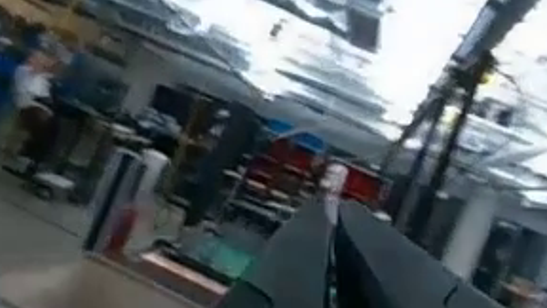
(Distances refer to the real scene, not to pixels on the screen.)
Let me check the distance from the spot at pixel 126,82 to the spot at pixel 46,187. About 1.143 m.
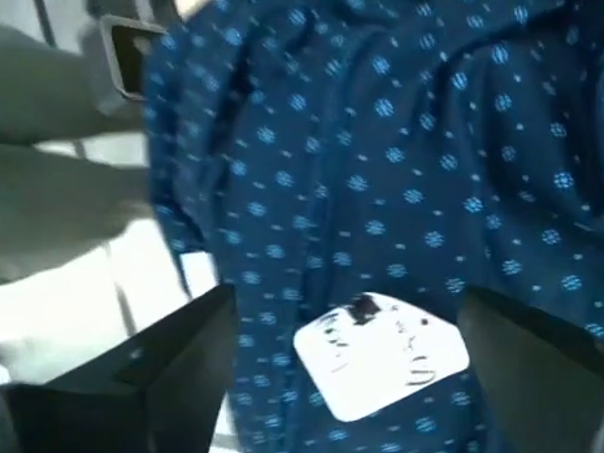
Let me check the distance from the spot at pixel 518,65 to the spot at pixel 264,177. About 0.087 m.
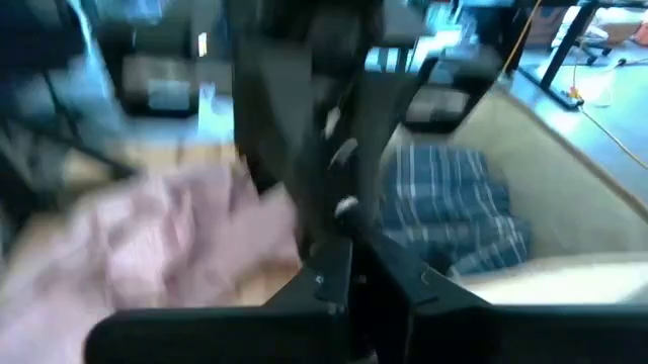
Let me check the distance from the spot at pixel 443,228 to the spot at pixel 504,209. About 0.095 m.
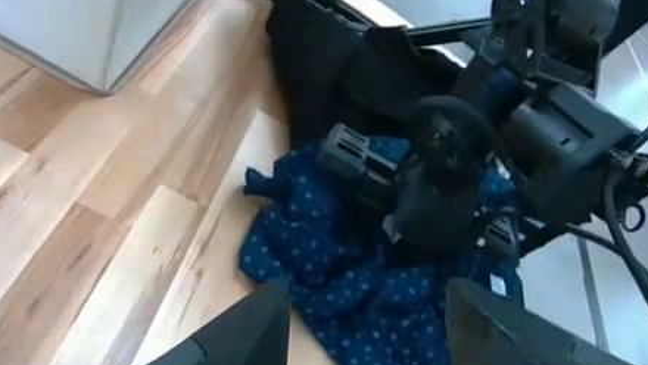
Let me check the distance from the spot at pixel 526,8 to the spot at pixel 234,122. About 0.279 m.
